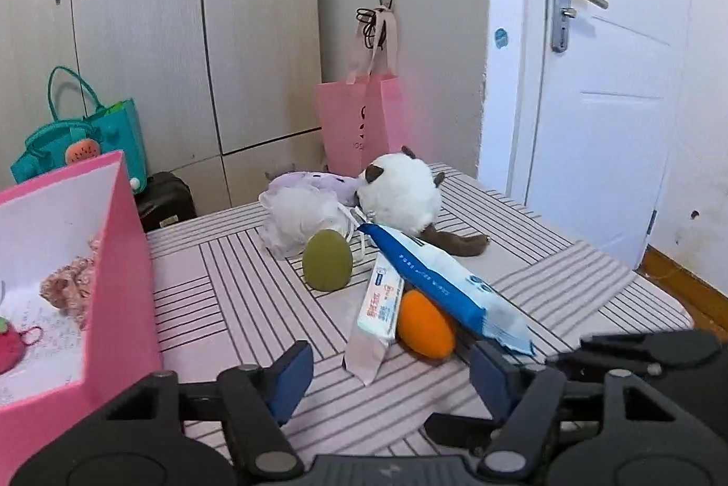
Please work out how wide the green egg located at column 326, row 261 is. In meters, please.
0.038 m
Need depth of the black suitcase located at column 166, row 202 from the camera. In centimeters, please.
77.8 cm
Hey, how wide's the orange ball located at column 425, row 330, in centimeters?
4.3 cm
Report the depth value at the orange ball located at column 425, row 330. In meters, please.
0.231 m
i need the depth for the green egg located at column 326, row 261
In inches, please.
11.5 in
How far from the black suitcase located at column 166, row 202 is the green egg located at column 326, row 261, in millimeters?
679 mm
